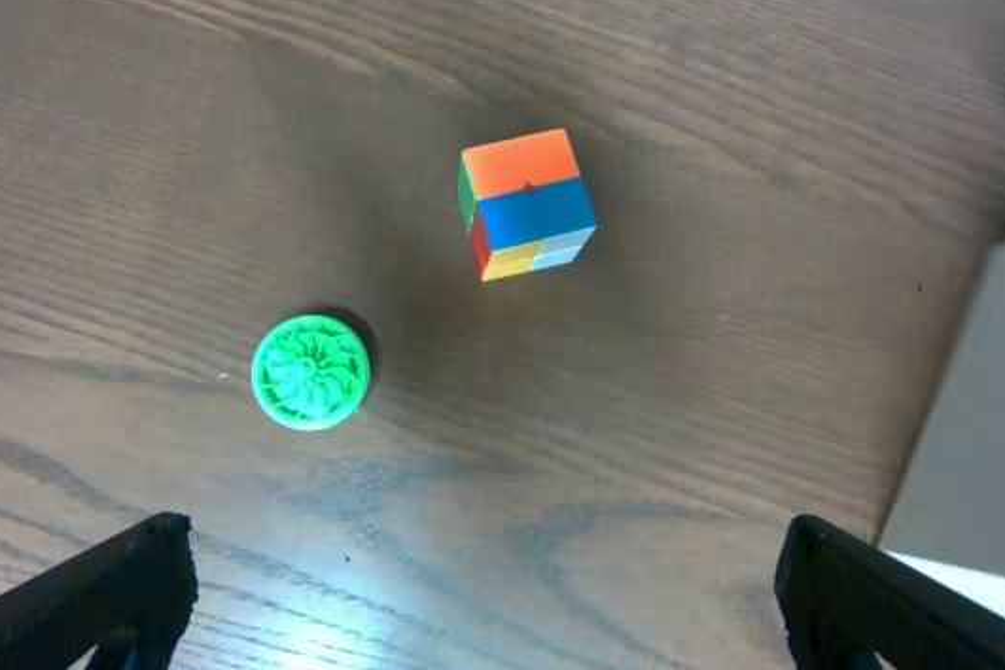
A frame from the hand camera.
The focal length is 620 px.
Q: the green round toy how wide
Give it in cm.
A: 5.2 cm
